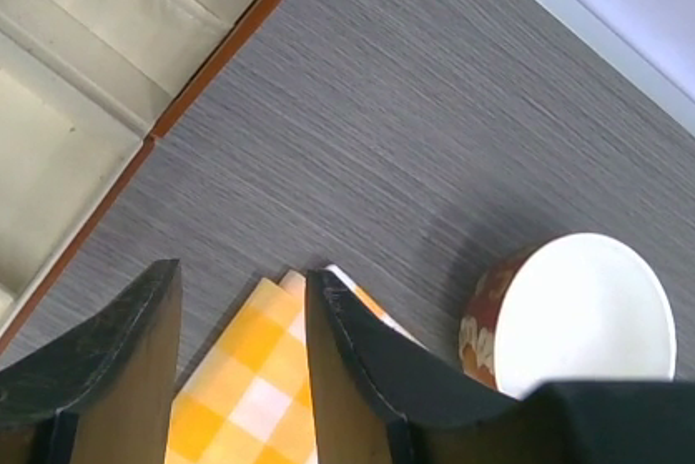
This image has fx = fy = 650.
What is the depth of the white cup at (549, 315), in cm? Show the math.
Actual span ≈ 11.2 cm
Endpoints: (459, 326), (667, 301)
Span in pixels = √((667 - 459)² + (326 - 301)²) = 209 px
Distance = focal length × actual span / span in pixels = 650 × 11.2 / 209 = 34.8 cm
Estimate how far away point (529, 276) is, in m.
0.354
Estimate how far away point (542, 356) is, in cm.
36.7
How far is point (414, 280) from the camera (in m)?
0.366
